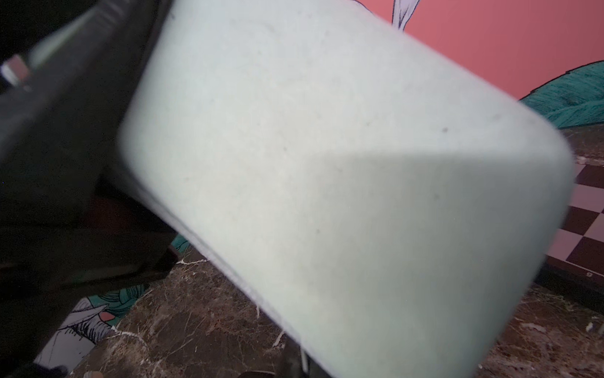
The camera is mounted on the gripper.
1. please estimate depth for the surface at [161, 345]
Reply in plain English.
Measured from the camera, the surface at [161, 345] is 0.415m away.
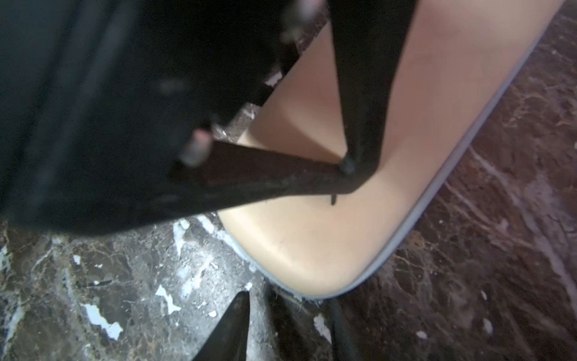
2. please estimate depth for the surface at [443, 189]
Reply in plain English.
Measured from the camera, the surface at [443, 189] is 0.109m away.
